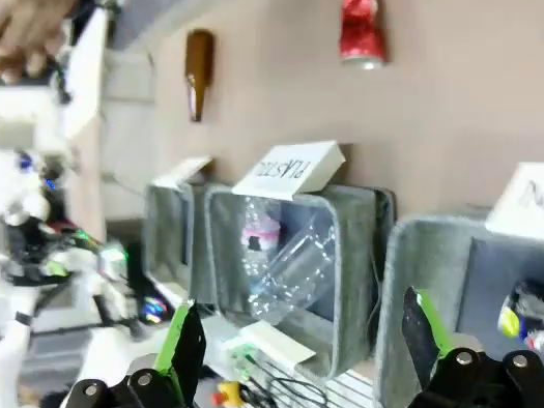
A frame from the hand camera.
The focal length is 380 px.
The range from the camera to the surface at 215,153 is 72.0 cm.
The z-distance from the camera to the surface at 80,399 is 8.4 cm.
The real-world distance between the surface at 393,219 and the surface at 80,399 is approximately 38.5 cm.
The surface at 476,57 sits 32.6 cm from the camera.
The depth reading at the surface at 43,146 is 459.8 cm.
